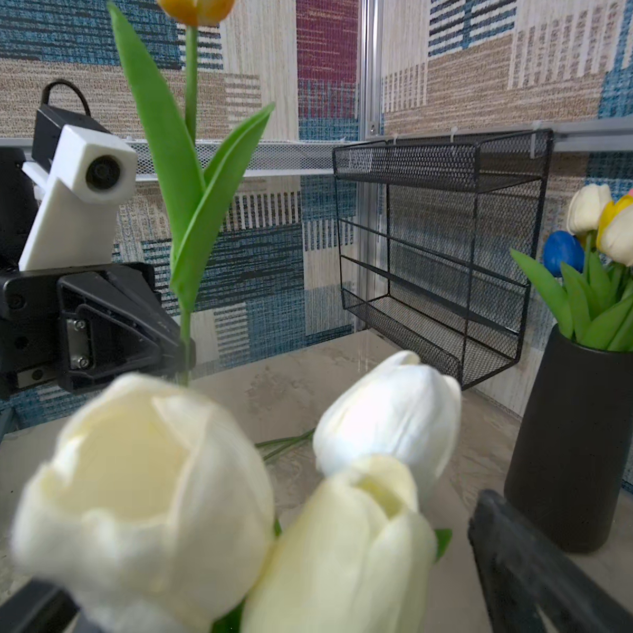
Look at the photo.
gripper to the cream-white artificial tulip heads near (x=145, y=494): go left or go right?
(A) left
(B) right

(A)

